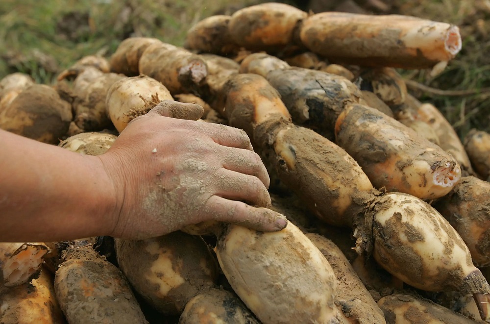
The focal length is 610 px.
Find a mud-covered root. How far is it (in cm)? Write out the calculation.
Position in the image: (380, 40)
Edges: (300, 33), (460, 46)
Span in the image = sqrt((460 - 300)**2 + (46 - 33)**2) = 161 px
Physical span ~ 18.0 cm
Distance = focal length * physical span / span in the image = 610 * 18.0 / 161 = 68.2 cm
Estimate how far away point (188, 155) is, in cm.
46.7
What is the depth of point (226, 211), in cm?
45.4
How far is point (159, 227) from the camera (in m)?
0.460
